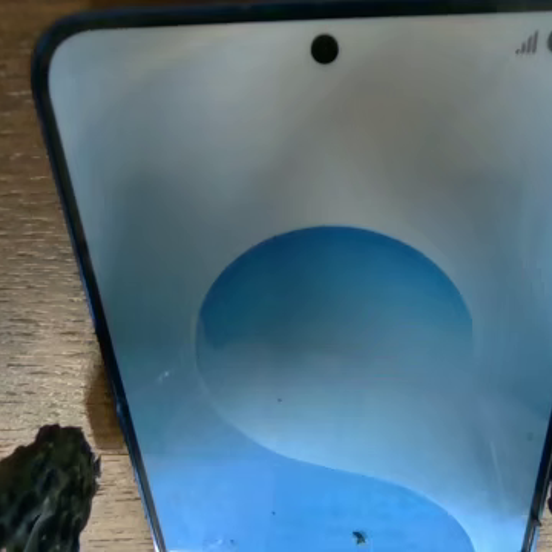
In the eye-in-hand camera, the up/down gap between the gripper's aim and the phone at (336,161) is 5.6 centimeters up.
